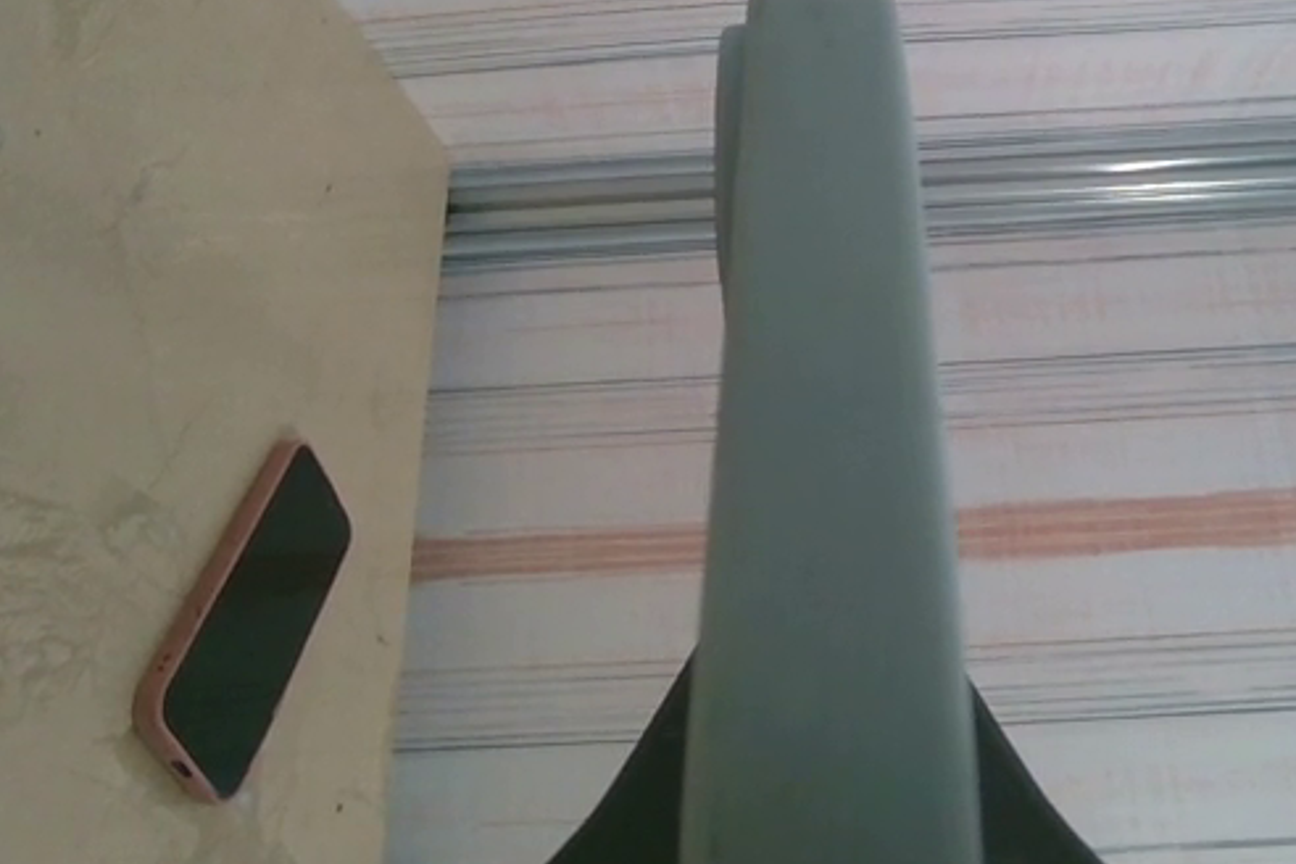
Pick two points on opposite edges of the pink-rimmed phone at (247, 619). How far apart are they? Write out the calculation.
Actual size ~ 14.8 cm
Endpoints: (171, 772), (323, 468)
Apparent size = sqrt((323 - 171)**2 + (772 - 468)**2) = 340 px
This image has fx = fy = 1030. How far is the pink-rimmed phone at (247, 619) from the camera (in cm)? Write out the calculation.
Distance from the camera = focal length * actual size / apparent size = 1030 * 14.8 / 340 = 44.8 cm
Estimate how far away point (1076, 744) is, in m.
0.642
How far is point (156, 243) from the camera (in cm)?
40.6
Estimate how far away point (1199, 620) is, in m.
0.666
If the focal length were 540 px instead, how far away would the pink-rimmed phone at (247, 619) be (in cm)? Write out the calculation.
Distance from the camera = focal length * actual size / apparent size = 540 * 14.8 / 340 = 23.5 cm
